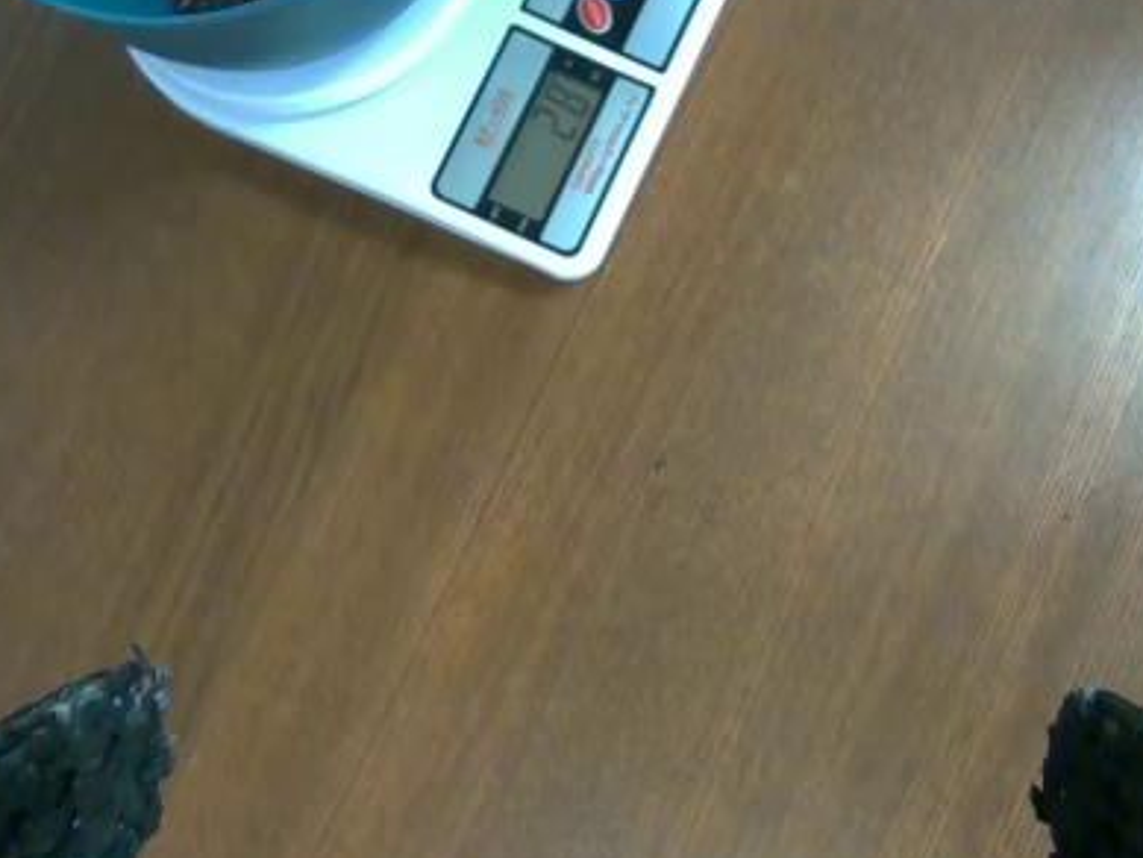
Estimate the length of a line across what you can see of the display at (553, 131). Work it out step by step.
Actual size ~ 5.1 cm
Endpoints: (515, 209), (579, 80)
Size in pixels = sqrt((579 - 515)**2 + (209 - 80)**2) = 144 px
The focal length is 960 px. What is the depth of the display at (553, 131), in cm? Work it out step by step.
Depth = focal length * actual size / size in pixels = 960 * 5.1 / 144 = 34.0 cm
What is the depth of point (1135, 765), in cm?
8.4
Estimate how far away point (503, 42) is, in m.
0.333
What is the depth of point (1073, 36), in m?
0.342
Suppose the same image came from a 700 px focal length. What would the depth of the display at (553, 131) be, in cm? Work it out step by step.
Depth = focal length * actual size / size in pixels = 700 * 5.1 / 144 = 24.8 cm
